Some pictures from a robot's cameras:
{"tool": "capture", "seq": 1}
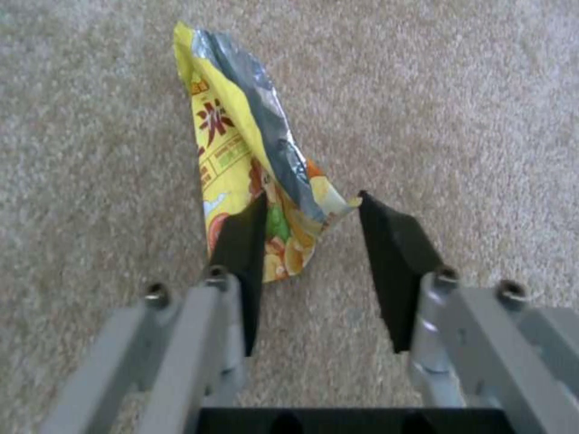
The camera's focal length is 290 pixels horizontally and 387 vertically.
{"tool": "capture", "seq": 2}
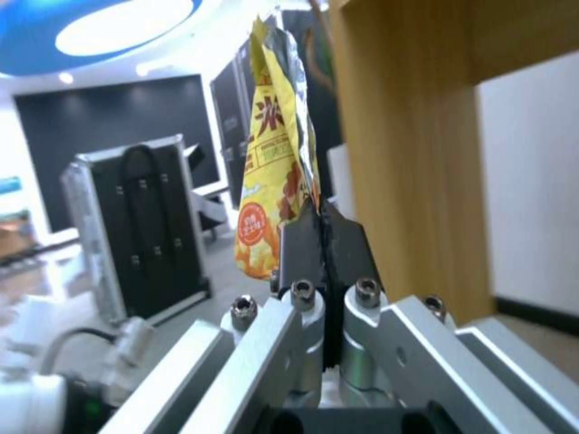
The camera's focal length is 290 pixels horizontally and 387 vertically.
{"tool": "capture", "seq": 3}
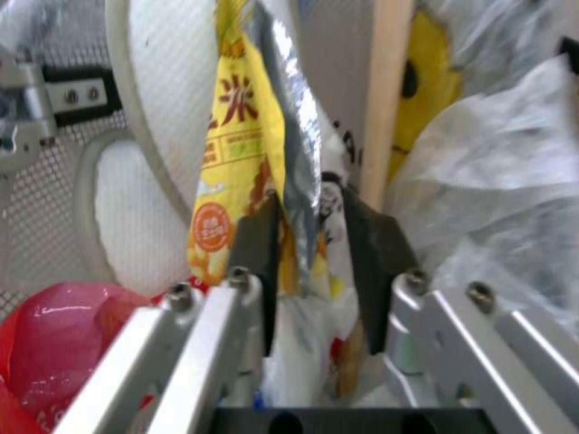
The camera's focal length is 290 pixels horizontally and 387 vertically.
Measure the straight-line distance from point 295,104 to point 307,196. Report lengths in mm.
27 mm
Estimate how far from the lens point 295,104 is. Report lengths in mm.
About 114 mm.
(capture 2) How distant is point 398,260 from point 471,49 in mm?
Approximately 385 mm.
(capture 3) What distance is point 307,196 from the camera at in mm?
That's 117 mm.
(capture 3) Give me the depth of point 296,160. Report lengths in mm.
Depth: 117 mm.
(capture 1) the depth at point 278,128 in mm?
Roughly 126 mm.
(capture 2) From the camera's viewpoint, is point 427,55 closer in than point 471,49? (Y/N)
Y
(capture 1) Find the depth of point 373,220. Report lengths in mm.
The depth is 119 mm.
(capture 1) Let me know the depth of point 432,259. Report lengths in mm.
I'd say 92 mm.
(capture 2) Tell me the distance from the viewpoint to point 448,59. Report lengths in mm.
I'd estimate 562 mm.
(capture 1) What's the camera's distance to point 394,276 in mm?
Approximately 99 mm.
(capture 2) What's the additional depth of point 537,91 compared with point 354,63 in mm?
Estimated 322 mm.
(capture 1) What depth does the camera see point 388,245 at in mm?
Roughly 104 mm.
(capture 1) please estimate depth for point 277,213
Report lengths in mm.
It's roughly 138 mm from the lens.
